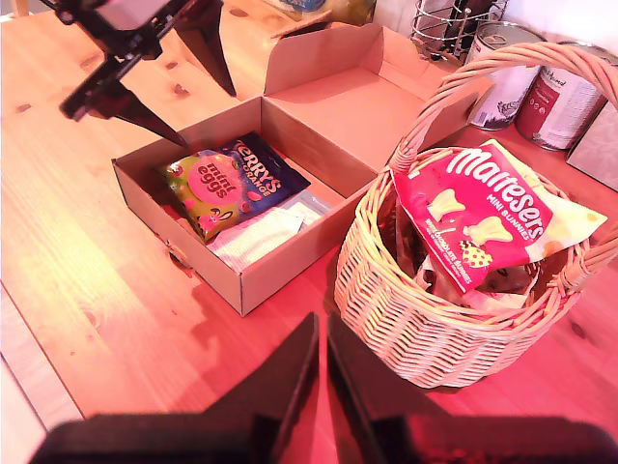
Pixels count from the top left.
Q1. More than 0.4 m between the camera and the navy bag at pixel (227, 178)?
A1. Yes

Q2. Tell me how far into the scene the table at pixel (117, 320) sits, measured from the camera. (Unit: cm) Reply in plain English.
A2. The depth of the table at pixel (117, 320) is 39.8 cm.

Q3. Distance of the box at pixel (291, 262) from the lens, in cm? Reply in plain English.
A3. From where the picture was taken, the box at pixel (291, 262) is about 41.0 cm away.

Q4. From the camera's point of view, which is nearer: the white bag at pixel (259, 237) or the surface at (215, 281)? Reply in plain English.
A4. Comparing the white bag at pixel (259, 237) and the surface at (215, 281), the smaller distance from the camera belongs to the surface at (215, 281).

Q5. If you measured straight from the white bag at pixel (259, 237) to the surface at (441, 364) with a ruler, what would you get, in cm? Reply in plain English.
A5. The distance from the white bag at pixel (259, 237) to the surface at (441, 364) is 23.5 cm.

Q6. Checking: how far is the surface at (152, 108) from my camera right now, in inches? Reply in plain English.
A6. The range from the camera to the surface at (152, 108) is 24.0 in.

